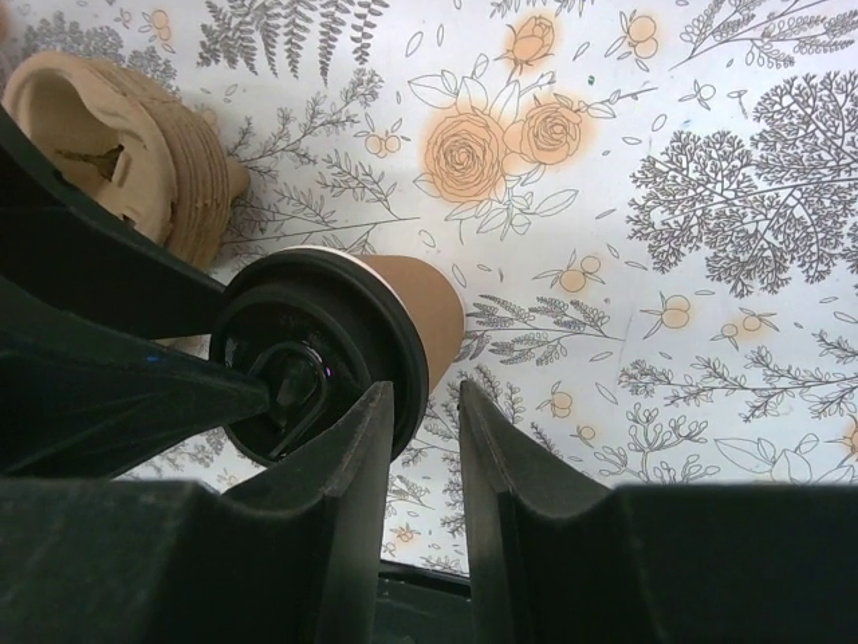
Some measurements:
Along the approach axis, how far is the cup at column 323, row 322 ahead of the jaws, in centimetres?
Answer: roughly 2.9 cm
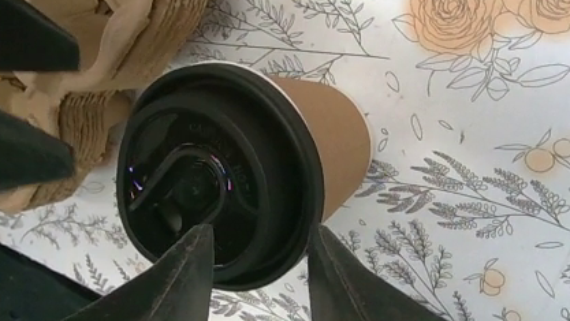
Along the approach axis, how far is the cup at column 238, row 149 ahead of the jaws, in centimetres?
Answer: roughly 3.9 cm
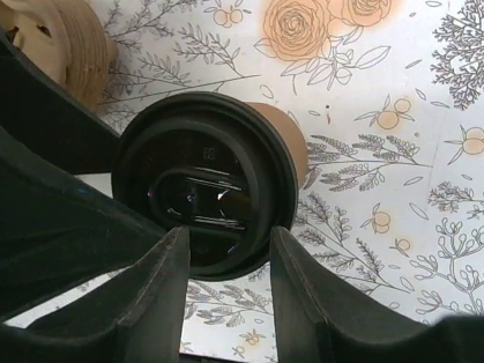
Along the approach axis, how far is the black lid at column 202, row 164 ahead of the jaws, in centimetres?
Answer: roughly 4.8 cm
